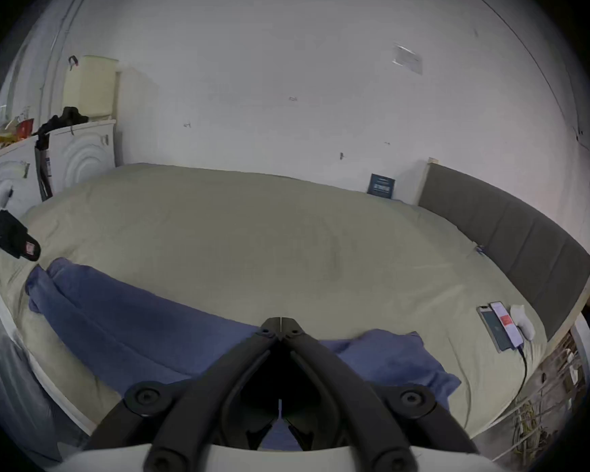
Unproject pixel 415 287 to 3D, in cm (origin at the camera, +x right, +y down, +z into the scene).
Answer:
(26.5, 11.2, 36.2)

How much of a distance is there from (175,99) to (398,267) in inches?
56.60

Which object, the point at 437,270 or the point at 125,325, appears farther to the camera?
the point at 437,270

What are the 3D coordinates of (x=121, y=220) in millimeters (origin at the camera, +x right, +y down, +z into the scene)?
(-454, -41, 367)

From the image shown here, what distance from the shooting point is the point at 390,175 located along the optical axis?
1117 millimetres

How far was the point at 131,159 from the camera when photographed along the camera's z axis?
1.014 metres

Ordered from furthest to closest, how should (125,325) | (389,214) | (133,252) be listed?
(389,214) → (133,252) → (125,325)

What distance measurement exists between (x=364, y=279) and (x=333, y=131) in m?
0.945

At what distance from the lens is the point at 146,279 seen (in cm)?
25.2

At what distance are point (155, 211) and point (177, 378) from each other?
463 mm

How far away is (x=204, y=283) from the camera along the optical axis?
28.1cm

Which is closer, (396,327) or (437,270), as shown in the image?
(396,327)

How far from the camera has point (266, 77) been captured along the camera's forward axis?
0.842 metres

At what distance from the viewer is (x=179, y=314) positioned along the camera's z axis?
0.190 m

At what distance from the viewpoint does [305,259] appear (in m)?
0.390

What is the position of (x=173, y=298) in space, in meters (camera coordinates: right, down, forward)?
(-0.182, 0.095, 0.240)

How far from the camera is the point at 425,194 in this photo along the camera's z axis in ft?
3.351

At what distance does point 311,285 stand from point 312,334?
97 millimetres

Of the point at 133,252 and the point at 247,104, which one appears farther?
the point at 247,104

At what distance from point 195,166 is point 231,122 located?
0.367 m

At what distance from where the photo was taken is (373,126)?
97.5cm

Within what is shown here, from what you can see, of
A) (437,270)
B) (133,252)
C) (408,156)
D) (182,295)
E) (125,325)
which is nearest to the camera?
(125,325)

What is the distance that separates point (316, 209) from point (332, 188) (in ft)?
1.395
